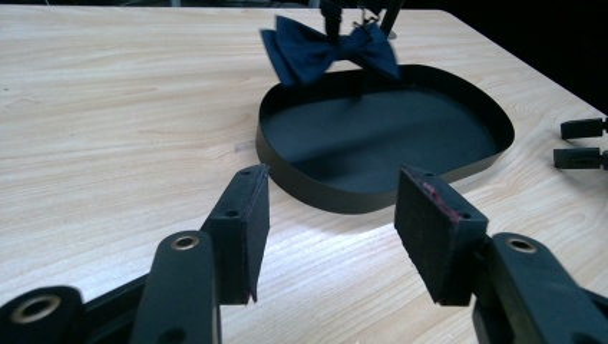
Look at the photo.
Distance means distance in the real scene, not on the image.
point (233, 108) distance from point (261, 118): 4.8 centimetres.
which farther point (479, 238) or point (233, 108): Point (233, 108).
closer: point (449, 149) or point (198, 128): Point (198, 128).
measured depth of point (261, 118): 27.8 centimetres.
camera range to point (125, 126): 26.4 centimetres.
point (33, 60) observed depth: 29.2 centimetres.
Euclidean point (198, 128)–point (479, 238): 25.6 centimetres.
